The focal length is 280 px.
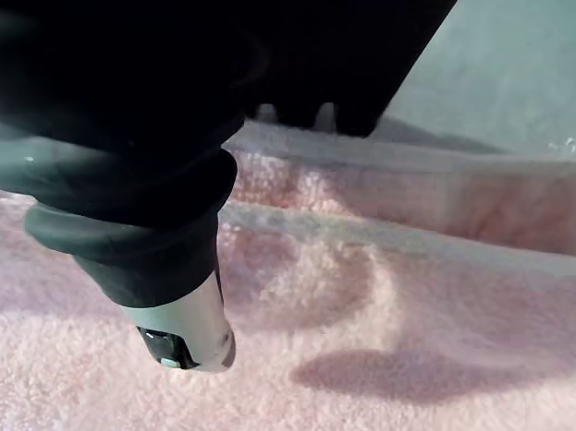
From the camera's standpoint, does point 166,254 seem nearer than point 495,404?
Yes

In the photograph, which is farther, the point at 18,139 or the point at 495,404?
the point at 495,404

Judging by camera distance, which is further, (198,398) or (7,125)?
(198,398)

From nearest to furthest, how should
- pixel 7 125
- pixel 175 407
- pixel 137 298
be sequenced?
pixel 7 125 < pixel 137 298 < pixel 175 407

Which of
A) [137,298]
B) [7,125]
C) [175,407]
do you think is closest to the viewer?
[7,125]

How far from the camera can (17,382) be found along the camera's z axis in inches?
4.53

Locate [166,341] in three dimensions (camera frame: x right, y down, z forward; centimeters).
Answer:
(-3.3, 3.4, 7.3)

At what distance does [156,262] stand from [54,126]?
0.097 ft

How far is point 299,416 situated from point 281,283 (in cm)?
6.4

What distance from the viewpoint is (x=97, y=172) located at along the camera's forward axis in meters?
0.04

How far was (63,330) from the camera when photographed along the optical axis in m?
0.12

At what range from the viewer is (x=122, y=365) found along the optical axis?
0.12m

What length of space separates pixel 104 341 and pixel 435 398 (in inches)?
6.33

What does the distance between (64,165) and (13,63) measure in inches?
0.57

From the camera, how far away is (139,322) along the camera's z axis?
6.9cm

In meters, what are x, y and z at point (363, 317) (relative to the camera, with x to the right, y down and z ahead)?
(0.035, 0.047, 0.127)

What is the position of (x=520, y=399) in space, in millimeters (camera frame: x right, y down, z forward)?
(120, 95, 139)

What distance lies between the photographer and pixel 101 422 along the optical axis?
120mm

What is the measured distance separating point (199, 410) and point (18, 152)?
12.9 centimetres

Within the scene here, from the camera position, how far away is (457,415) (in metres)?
0.13

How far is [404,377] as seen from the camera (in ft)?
0.44

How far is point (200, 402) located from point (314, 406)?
53 mm

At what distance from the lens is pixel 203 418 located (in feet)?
0.41
